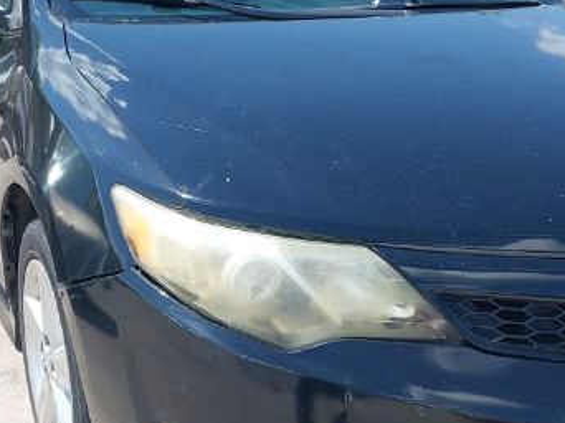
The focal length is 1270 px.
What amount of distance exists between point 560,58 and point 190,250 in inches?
53.4

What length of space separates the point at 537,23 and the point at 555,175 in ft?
3.72

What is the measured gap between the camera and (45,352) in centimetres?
319

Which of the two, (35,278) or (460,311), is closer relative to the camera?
(460,311)

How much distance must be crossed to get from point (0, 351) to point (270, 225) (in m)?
2.14

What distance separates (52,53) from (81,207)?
65 cm

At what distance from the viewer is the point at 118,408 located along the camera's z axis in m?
2.59

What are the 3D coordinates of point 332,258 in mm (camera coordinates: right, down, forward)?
(96, 90, 2430)

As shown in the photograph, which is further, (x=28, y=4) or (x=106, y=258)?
(x=28, y=4)

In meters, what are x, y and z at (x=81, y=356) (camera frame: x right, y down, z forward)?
(-0.43, 0.31, 2.70)

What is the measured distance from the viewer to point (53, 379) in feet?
10.2

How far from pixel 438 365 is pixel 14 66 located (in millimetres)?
1629

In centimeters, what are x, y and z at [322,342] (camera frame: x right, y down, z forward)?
(8, 25, 238)

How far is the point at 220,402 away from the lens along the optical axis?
240 cm

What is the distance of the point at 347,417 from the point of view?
2346 millimetres

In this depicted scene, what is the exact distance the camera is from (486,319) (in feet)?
7.91

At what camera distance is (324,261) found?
2.43 metres

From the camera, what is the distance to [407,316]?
240cm

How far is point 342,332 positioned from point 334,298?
7 cm

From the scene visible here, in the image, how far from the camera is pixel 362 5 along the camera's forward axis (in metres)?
3.82

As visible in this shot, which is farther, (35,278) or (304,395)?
(35,278)
